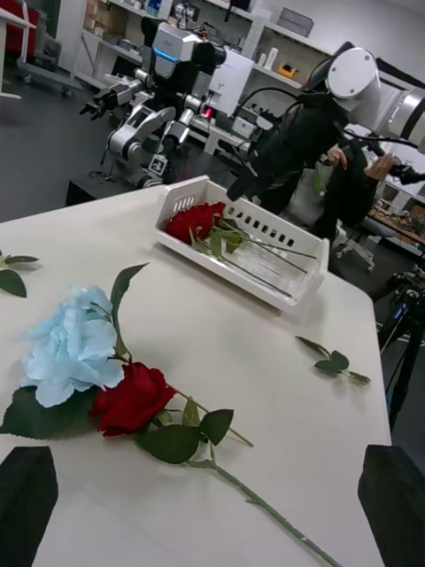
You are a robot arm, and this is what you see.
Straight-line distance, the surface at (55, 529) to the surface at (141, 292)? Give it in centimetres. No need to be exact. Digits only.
36
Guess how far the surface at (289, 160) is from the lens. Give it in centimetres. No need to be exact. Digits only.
56
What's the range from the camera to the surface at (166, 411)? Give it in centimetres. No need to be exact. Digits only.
40
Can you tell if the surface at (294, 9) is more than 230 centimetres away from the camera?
yes
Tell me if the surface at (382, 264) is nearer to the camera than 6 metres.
yes
